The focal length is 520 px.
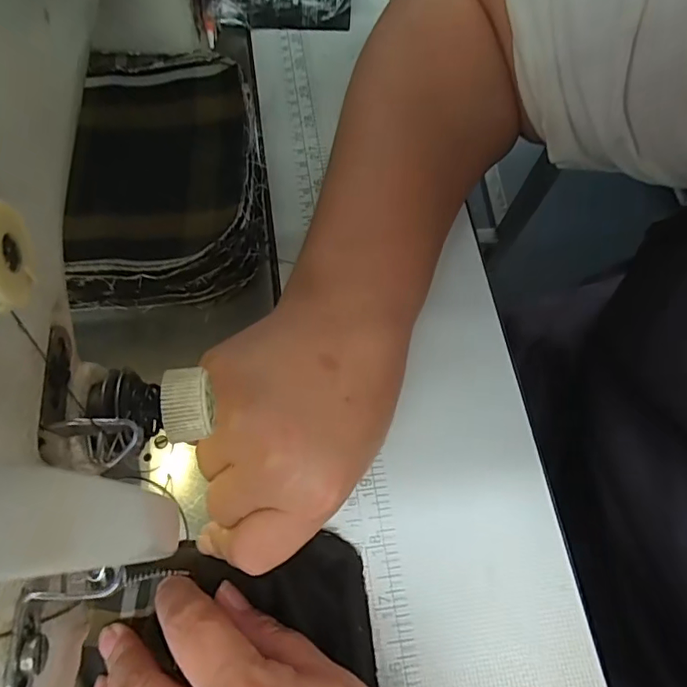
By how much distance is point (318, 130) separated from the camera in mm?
320

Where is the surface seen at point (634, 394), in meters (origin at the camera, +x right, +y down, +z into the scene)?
(0.148, 0.025, 0.276)

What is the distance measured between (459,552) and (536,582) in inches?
1.42

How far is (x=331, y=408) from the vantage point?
0.199 meters

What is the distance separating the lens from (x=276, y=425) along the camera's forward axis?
0.619ft

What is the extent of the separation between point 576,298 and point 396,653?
1.155 ft

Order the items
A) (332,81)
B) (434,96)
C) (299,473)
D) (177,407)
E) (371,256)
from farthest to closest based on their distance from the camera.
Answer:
(332,81) → (434,96) → (371,256) → (299,473) → (177,407)

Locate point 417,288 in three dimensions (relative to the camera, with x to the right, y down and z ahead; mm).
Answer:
(34, -26, 242)

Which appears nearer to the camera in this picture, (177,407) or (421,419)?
(177,407)

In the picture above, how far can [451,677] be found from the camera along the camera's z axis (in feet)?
0.772

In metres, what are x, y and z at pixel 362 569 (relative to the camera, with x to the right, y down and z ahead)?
(0.008, 0.102, 0.244)

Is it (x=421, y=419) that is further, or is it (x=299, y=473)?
(x=421, y=419)

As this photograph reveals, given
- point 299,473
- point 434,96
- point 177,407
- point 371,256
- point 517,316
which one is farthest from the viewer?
point 517,316

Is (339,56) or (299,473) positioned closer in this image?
(299,473)

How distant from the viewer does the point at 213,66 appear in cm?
25.2

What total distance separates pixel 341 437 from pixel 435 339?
0.350 ft

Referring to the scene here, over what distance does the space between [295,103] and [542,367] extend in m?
0.265

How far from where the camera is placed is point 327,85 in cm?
33.3

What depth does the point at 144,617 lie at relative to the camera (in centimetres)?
23.2

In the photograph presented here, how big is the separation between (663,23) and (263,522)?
0.258 m

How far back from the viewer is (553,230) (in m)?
0.923

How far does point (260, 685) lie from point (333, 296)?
141 millimetres

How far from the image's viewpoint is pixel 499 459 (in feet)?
0.869
